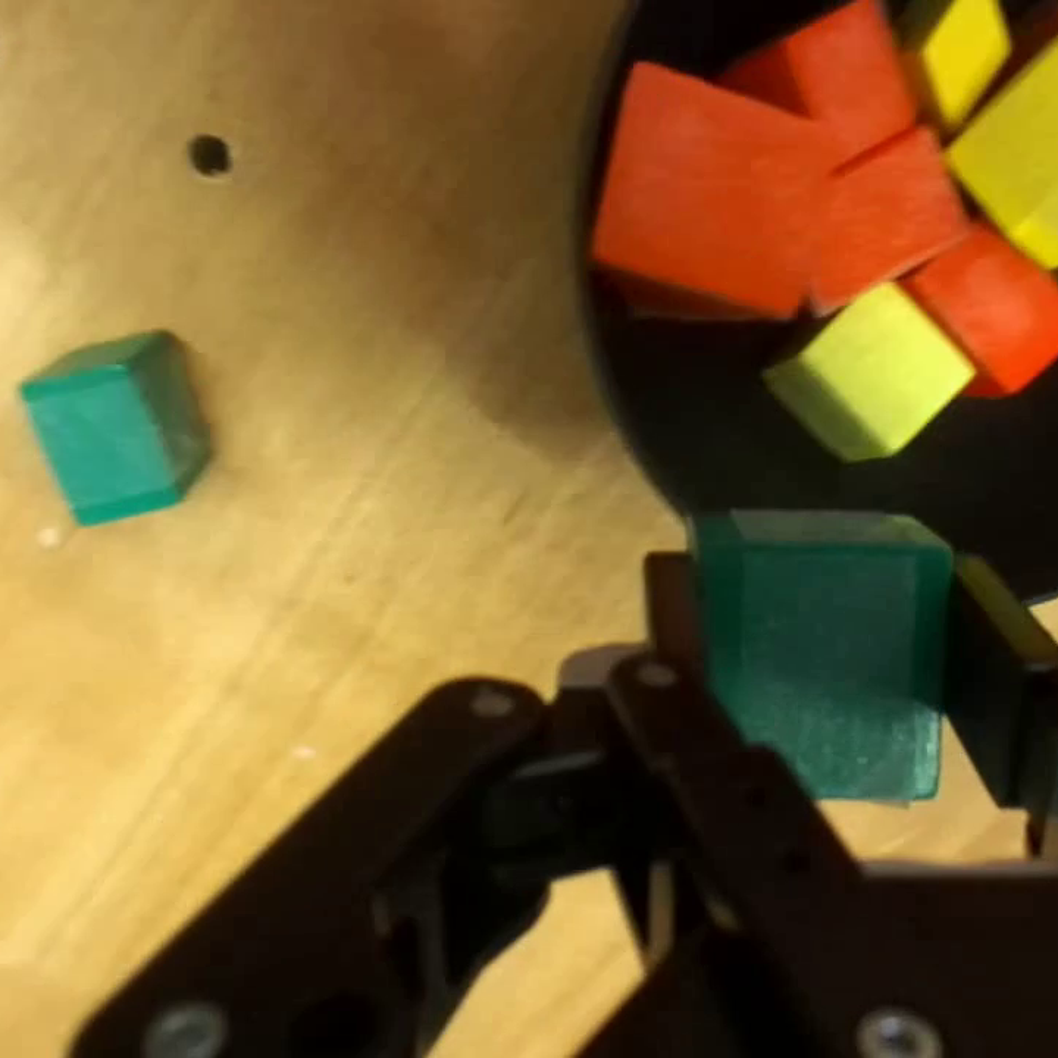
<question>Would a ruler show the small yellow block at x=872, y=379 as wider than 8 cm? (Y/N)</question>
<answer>N.</answer>
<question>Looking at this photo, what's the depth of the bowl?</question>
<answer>27.2 cm or so.</answer>
